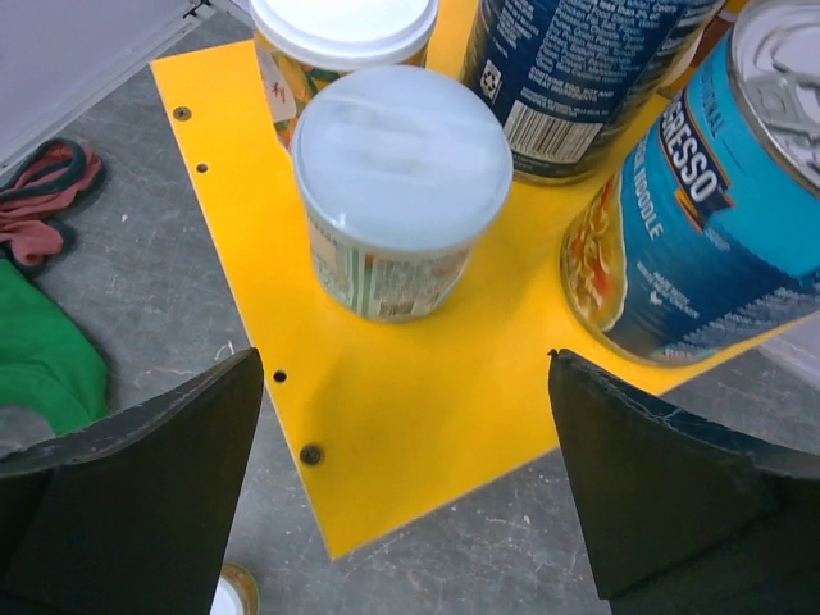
> Which way would you flick the pale lid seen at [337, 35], left or right from the camera's view, to shrink its gap to the blue-labelled can seen at [565, 71]?
Right.
> Suppose the short white-lidded can seen at [402, 159] and the blue-labelled can seen at [565, 71] swapped spots. In the image, which side of the short white-lidded can seen at [402, 159] would the blue-labelled can seen at [565, 71] then be on: right or left?
Left.
